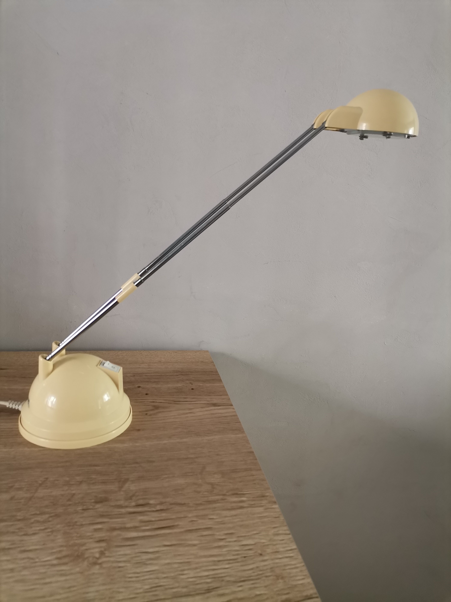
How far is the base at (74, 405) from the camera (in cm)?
51.3
